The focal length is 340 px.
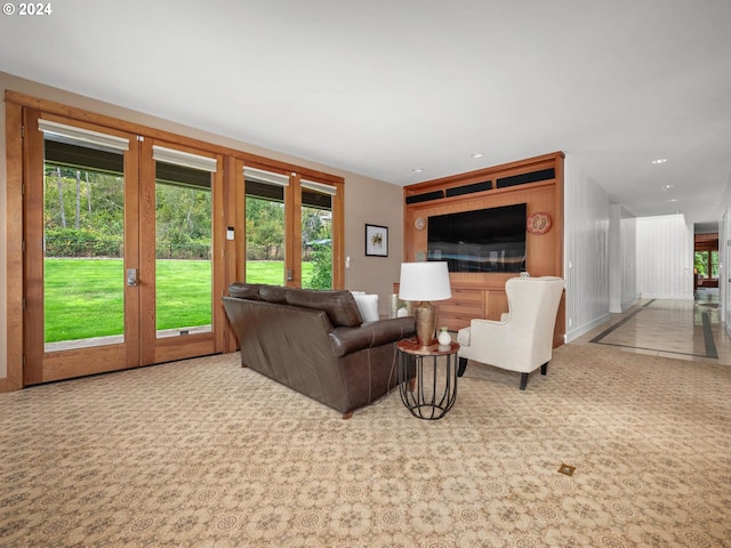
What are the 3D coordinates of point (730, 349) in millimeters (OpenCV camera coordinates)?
(4863, 1012, 4543)

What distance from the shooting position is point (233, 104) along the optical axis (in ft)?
11.4

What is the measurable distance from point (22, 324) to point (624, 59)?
17.9 feet

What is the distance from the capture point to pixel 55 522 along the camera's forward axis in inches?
57.8

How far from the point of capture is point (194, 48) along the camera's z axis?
100 inches

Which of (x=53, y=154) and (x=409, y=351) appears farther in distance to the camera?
(x=53, y=154)

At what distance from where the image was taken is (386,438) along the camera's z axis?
216 cm

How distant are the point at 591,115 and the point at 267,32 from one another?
3280mm

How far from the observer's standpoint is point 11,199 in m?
2.96

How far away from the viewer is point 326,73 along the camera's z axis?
2.87 m

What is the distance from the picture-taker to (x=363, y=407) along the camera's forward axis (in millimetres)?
2635

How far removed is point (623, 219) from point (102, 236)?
11713 mm

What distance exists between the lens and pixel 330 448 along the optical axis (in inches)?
81.0

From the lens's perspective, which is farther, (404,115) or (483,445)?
(404,115)

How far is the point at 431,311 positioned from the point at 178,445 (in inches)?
72.7

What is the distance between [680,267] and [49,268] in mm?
15550

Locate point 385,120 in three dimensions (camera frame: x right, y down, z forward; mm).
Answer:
(223, -1715, 3805)

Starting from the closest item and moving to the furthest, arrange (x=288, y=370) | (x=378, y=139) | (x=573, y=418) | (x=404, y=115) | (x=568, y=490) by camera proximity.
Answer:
(x=568, y=490) < (x=573, y=418) < (x=288, y=370) < (x=404, y=115) < (x=378, y=139)

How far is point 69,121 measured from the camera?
10.7 ft

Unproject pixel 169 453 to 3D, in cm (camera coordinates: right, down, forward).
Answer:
(-115, 106, 201)

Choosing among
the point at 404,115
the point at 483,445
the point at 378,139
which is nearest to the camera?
the point at 483,445

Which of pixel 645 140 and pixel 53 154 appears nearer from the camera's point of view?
pixel 53 154

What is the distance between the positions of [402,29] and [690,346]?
562cm
